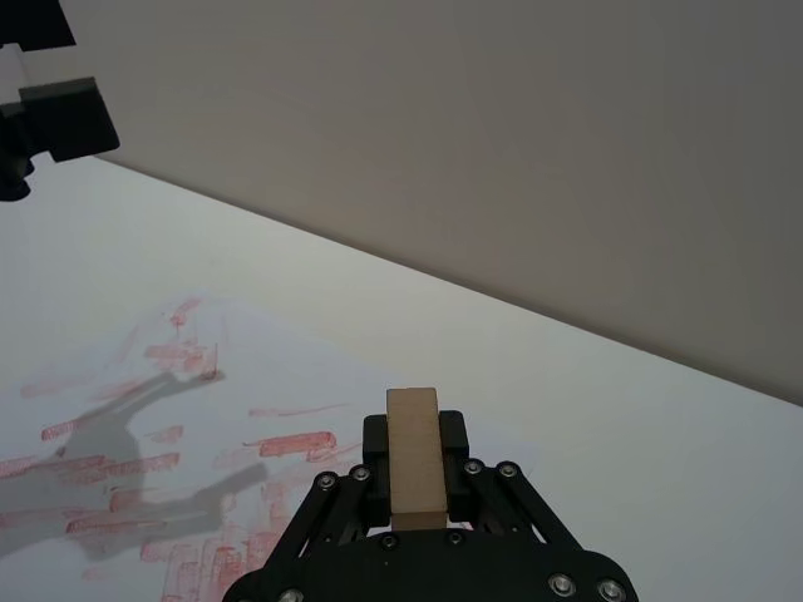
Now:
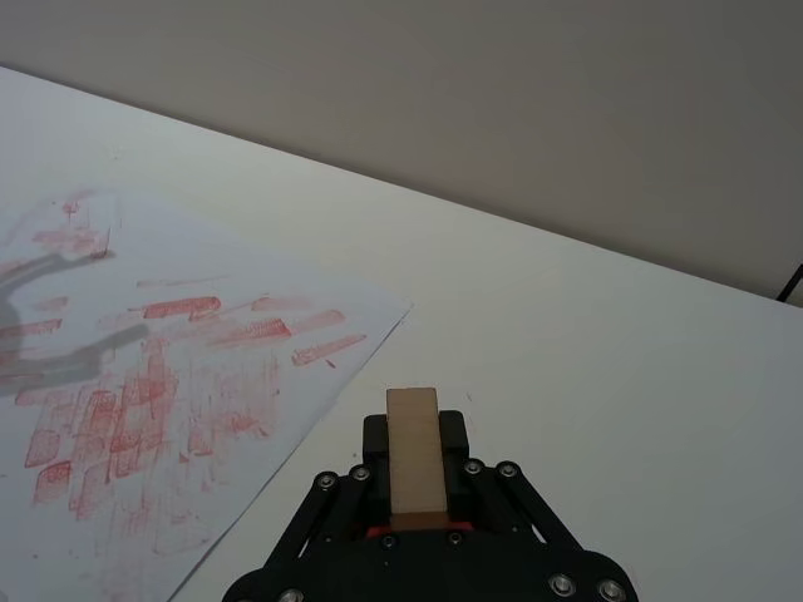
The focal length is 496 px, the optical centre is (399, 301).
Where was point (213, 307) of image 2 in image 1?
[329, 446]
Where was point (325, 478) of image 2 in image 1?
on the gripper
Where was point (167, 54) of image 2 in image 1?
[270, 162]
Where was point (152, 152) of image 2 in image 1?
[252, 257]
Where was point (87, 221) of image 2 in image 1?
[195, 335]
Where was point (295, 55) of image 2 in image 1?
[402, 173]
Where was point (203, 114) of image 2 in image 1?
[299, 217]
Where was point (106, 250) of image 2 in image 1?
[215, 370]
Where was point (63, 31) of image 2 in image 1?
[172, 137]
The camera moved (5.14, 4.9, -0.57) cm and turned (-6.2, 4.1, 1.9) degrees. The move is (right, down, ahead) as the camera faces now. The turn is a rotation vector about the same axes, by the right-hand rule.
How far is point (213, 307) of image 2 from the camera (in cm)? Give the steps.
Same point in image 1: (329, 446)
Lens distortion: small
With the camera's turn undone = (329, 446) rotated by (6.2, -4.1, -1.9) degrees = (299, 393)
Disparity in x = 299 - 213 = 86 px
Pixels from centre = 299 - 399 = -100 px
Depth = (focal length × move right - pixels from centre × move ahead) / disparity = (496 × 5.14 - (-100) × (-0.57)) / 86 = (2549.44 - 57) / 86 = 2492.44 / 86 = 29.0 cm
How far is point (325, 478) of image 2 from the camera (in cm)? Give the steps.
Same point in image 1: it moves with the camera, so can't triangulate
Depth by eye ≈ 14.3 cm
